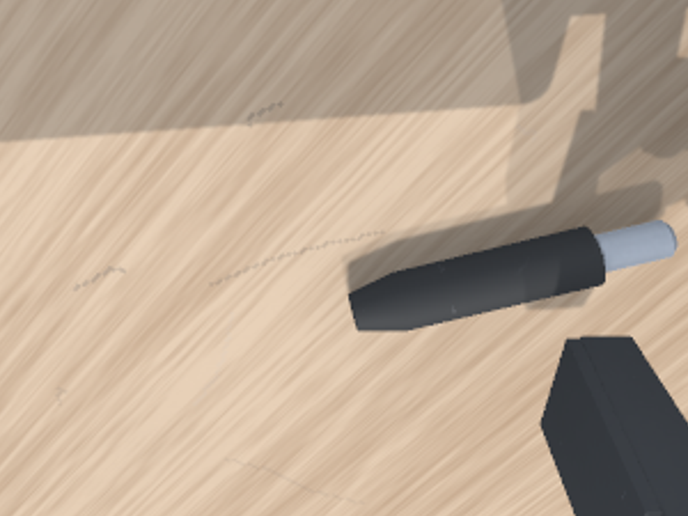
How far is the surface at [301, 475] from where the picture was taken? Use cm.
16.8 centimetres.
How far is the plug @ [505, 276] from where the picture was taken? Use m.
0.139 metres.
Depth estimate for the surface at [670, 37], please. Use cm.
13.1 centimetres.
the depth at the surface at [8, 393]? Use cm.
14.5 centimetres.
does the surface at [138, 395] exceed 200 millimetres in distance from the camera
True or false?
False.
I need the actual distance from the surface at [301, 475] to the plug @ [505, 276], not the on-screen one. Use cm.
5.4 centimetres.
